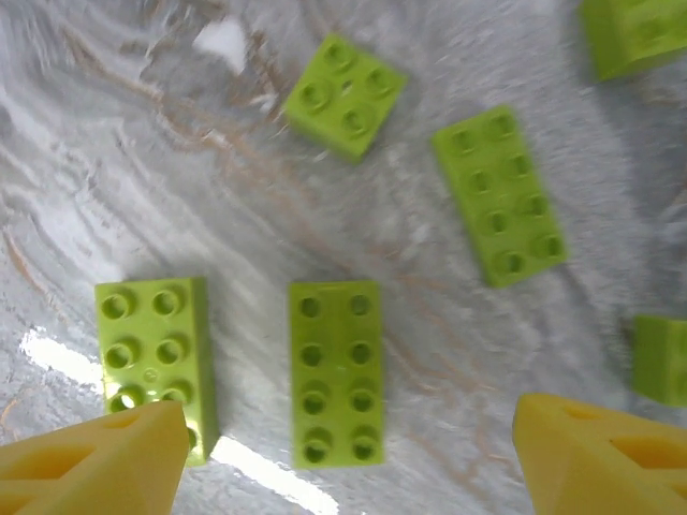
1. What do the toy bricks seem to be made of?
Plastic
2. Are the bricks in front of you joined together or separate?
The bricks are separate from one another.
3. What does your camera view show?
Several lime green toy building bricks are spread out on a grey marbled surface, with yellow gripper fingers at the lower left and right.
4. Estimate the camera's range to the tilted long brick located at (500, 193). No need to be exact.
Approximately 15 centimeters
